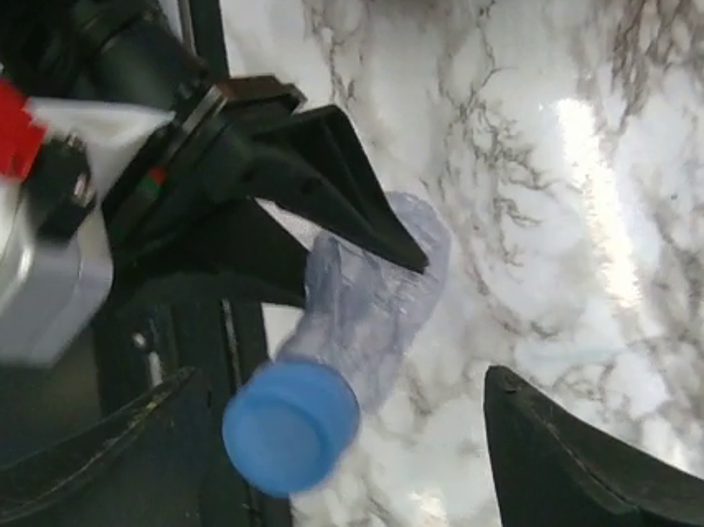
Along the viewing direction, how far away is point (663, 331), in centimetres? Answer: It's about 41.2 cm away.
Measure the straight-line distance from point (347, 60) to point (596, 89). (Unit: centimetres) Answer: roughly 19.1 cm
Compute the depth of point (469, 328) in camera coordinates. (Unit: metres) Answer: It's roughly 0.455 m from the lens.
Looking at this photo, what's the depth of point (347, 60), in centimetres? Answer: 51.9 cm.
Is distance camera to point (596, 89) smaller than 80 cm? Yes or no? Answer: Yes
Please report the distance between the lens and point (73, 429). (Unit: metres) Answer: 0.554 m.
